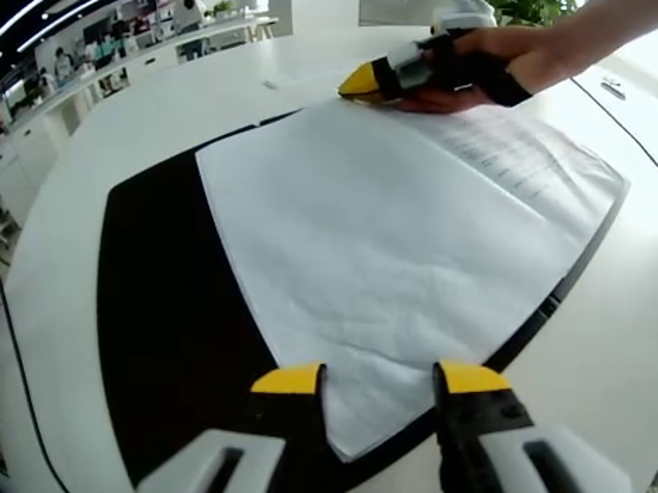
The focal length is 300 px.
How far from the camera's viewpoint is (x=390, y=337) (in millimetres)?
132

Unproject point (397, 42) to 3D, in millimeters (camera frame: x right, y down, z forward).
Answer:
(161, -541, 638)

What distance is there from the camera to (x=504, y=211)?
17.4cm

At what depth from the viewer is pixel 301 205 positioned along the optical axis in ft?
0.66

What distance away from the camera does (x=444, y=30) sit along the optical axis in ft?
0.79

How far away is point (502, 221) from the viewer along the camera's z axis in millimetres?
168

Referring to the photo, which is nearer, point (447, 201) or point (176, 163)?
point (447, 201)

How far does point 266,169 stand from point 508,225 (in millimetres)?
188

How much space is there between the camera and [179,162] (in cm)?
26.9

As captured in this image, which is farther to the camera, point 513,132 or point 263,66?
point 263,66

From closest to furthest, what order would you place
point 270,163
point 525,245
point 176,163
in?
1. point 525,245
2. point 270,163
3. point 176,163

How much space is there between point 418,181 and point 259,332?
14.5cm

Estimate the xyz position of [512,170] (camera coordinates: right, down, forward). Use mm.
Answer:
(147, -61, 201)

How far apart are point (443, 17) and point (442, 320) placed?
0.32 m

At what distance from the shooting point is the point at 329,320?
0.14 m

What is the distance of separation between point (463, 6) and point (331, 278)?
0.32m

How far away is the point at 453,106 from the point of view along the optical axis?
26.2 cm

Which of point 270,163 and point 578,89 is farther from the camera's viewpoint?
point 578,89

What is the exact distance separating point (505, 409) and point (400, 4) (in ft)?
11.48

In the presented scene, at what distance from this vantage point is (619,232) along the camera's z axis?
0.509ft

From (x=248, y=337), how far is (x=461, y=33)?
326 mm

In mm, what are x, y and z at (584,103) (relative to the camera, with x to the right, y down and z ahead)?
(488, -281, 366)

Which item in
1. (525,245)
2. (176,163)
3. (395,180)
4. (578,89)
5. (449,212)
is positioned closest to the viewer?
(525,245)
